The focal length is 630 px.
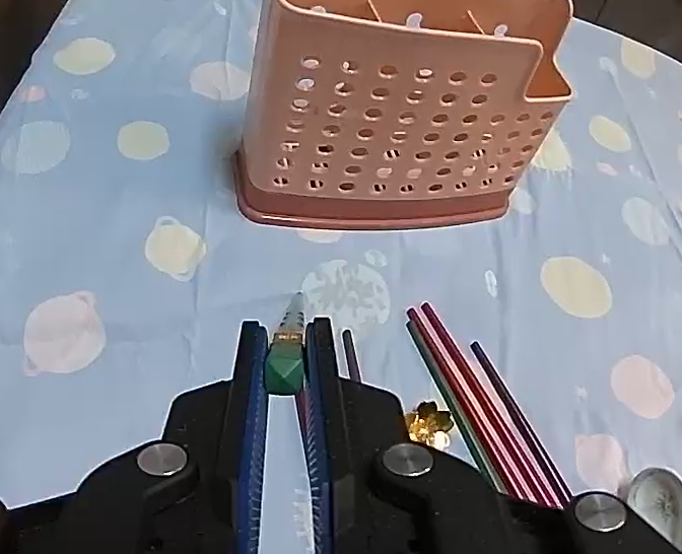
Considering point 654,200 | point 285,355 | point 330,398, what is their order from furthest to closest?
1. point 654,200
2. point 285,355
3. point 330,398

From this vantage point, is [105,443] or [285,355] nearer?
[285,355]

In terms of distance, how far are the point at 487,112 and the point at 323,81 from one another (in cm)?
9.7

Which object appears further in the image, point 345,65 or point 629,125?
point 629,125

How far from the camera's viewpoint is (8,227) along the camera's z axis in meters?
0.317

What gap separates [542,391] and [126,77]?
1.134 ft

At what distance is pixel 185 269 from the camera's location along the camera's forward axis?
33.5 centimetres

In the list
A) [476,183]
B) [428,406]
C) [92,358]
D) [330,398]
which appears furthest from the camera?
[476,183]

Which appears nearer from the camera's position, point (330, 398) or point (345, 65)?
point (330, 398)

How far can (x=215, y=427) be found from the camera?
0.094m

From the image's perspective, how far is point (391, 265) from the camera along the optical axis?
1.217 ft

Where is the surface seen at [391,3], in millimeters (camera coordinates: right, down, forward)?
(30, -150, 322)

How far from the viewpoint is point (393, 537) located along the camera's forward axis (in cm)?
7.7

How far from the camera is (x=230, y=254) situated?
34.9 centimetres

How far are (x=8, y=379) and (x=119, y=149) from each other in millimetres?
166

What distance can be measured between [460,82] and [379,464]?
25.6 cm

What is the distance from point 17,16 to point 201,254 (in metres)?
0.400

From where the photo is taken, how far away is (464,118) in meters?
0.325

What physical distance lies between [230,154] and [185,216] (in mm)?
60

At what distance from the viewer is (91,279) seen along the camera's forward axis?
0.315m

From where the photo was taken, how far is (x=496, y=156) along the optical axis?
365mm

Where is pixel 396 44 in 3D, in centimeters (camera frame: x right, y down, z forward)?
(2.7, -10.6, 27.2)

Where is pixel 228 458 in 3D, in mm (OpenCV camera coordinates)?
(-16, 27, 88)
